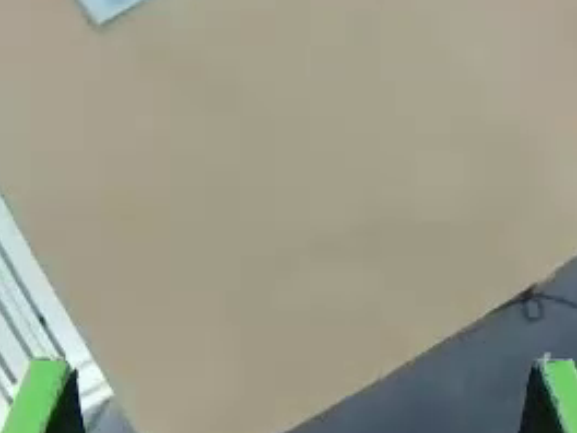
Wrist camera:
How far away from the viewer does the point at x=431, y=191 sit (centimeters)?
73.5 cm from the camera.
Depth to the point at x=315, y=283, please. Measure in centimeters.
That's 71.7 cm.
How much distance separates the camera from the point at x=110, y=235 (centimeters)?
Estimated at 66.1 cm.
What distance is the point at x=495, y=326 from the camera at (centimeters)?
181.5 cm or so.
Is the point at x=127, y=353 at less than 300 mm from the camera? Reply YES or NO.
NO
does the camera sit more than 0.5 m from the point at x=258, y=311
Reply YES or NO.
YES
